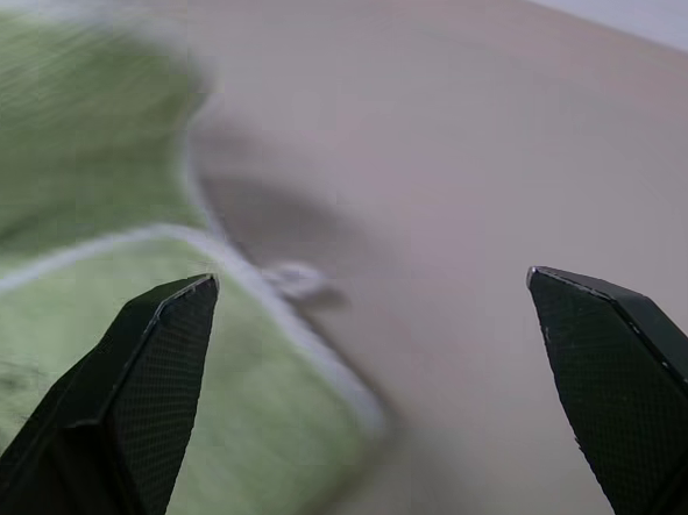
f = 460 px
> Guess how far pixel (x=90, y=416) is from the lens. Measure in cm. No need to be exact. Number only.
6
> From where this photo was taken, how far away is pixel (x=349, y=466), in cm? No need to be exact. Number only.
15
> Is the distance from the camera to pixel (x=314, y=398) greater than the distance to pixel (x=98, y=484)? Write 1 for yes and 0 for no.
1
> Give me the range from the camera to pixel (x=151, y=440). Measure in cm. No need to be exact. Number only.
7
